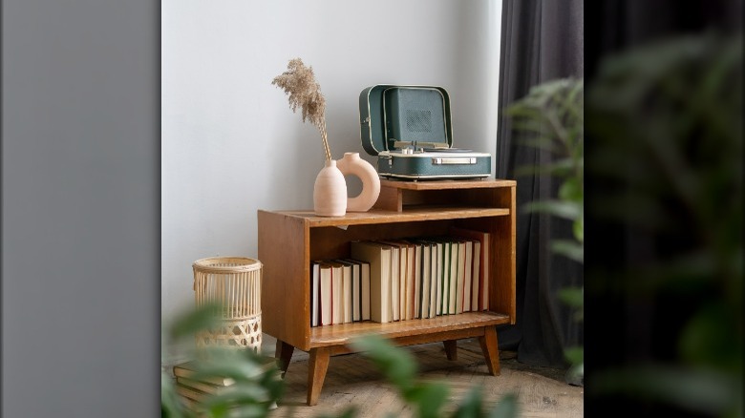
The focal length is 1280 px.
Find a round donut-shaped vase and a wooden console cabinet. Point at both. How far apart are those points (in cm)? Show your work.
Round donut-shaped vase: at (366, 179), depth ≈ 379.3 cm
Wooden console cabinet: at (382, 223), depth ≈ 404.5 cm
Offset across the image ≈ 14.2 cm
Depth offset = 404.5 - 379.3 = 25.2 cm
Distance = √(offset across the image² + depth offset²) = √(14.2² + 25.2²) = 28.9 cm
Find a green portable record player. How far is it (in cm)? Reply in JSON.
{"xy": [415, 135], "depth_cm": 405.1}
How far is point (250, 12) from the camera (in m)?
3.816
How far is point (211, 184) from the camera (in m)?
3.791
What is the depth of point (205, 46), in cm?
374.4
